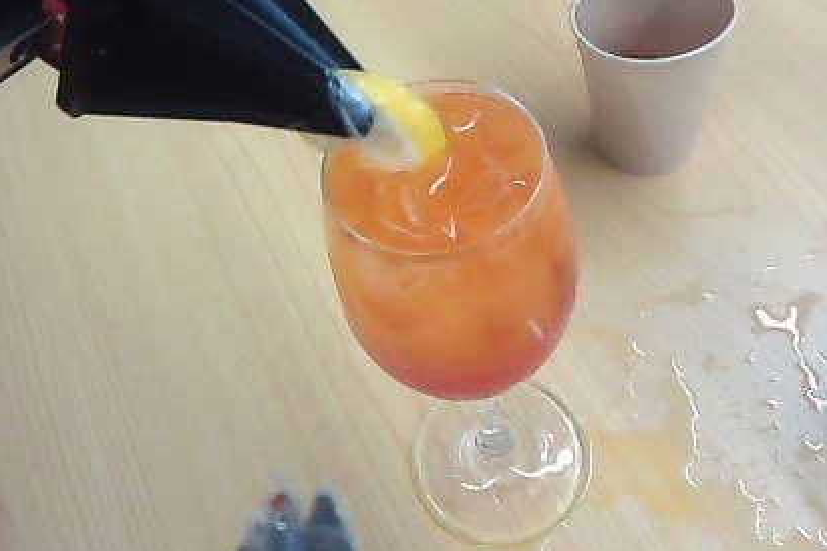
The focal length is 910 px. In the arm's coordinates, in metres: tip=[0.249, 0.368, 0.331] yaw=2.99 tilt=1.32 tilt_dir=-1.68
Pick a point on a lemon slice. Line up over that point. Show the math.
Lemon slice: pixel (405, 135)
Spot straight below the gripper: below the image
Gap right in the image ≈ -0.004 m
Gap up in the image ≈ 0.144 m
Image right, in the arm's axes = (cos(yaw), sin(yaw)) = (cos(2.99), sin(2.99)) = (-0.989, 0.151)
Image up, in the arm's axes = (-sin(yaw), cos(yaw)) = (-0.151, -0.989)
Move = gap right × image right + gap up × image up = -0.004 × (-0.989, 0.151) + 0.144 × (-0.151, -0.989) = (-0.018, -0.143) m
Target = tip + move = (0.249, 0.368) + (-0.018, -0.143) = (0.231, 0.225) m
Length of the move = √((-0.018)² + (-0.143)²) = 0.144 m
Lined up to begin with (within 0.02 m)? 0.144 ≥ 0.02, so no
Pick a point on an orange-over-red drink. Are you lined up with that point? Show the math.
Orange-over-red drink: pixel (453, 256)
Spot straight below the gripper: below the image
Gap right in the image ≈ 0.009 m
Gap up in the image ≈ 0.108 m
Image right, in the arm's axes = (cos(yaw), sin(yaw)) = (cos(2.99), sin(2.99)) = (-0.989, 0.151)
Image up, in the arm's axes = (-sin(yaw), cos(yaw)) = (-0.151, -0.989)
Move = gap right × image right + gap up × image up = 0.009 × (-0.989, 0.151) + 0.108 × (-0.151, -0.989) = (-0.025, -0.105) m
Target = tip + move = (0.249, 0.368) + (-0.025, -0.105) = (0.224, 0.263) m
Length of the move = √((-0.025)² + (-0.105)²) = 0.108 m
Lined up (within 0.02 m)? 0.108 ≥ 0.02, so no
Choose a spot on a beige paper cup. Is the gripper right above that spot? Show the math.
Beige paper cup: pixel (654, 21)
Spot straight below the gripper: below the image
Gap right in the image ≈ 0.106 m
Gap up in the image ≈ 0.344 m
Image right, in the arm's axes = (cos(yaw), sin(yaw)) = (cos(2.99), sin(2.99)) = (-0.989, 0.151)
Image up, in the arm's axes = (-sin(yaw), cos(yaw)) = (-0.151, -0.989)
Move = gap right × image right + gap up × image up = 0.106 × (-0.989, 0.151) + 0.344 × (-0.151, -0.989) = (-0.157, -0.324) m
Target = tip + move = (0.249, 0.368) + (-0.157, -0.324) = (0.092, 0.044) m
Length of the move = √((-0.157)² + (-0.324)²) = 0.360 m
Lined up (within 0.02 m)? 0.360 ≥ 0.02, so no
